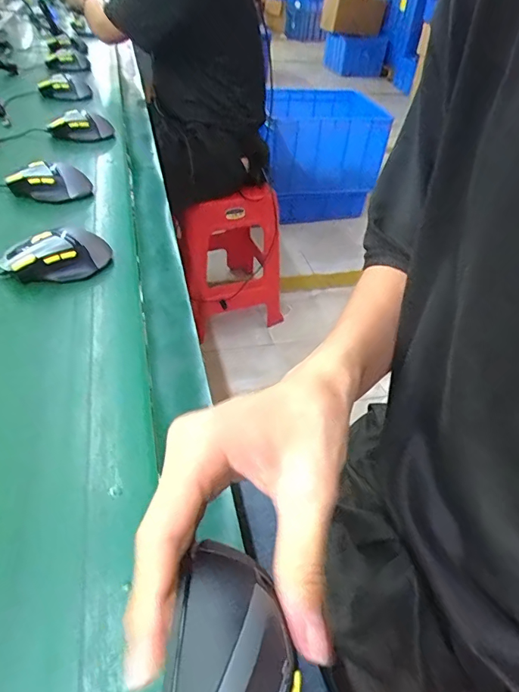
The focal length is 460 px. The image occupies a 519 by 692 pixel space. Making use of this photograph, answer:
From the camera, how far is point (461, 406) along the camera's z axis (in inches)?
10.06

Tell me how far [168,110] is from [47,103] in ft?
0.852

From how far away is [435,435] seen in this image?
28.0 centimetres

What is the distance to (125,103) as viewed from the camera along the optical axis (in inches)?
40.04

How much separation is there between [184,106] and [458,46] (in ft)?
3.331

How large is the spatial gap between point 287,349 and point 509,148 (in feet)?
4.459

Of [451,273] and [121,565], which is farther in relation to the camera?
[121,565]

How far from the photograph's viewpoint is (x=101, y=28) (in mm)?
1185

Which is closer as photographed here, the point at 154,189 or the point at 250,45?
the point at 154,189

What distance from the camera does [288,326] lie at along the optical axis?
65.12 inches

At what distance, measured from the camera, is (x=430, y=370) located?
0.919 feet

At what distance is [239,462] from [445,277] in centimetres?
16.6

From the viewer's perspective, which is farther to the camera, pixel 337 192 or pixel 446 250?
pixel 337 192

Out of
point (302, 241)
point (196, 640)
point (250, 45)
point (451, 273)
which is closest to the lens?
point (196, 640)

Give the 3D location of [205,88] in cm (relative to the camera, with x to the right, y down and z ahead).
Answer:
(-13.2, -62.8, 111.4)

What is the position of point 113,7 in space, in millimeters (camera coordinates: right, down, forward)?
(-416, -966, 1307)

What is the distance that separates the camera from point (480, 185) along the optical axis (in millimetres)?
235

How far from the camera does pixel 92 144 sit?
0.843 m

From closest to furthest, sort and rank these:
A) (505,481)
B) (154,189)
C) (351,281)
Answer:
(505,481)
(154,189)
(351,281)

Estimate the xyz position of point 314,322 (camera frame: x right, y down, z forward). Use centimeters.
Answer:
(20.2, -8.5, 168.7)

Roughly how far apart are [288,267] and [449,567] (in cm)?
192.3

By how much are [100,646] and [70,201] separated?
586 millimetres

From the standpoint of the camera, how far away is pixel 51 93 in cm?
99.6
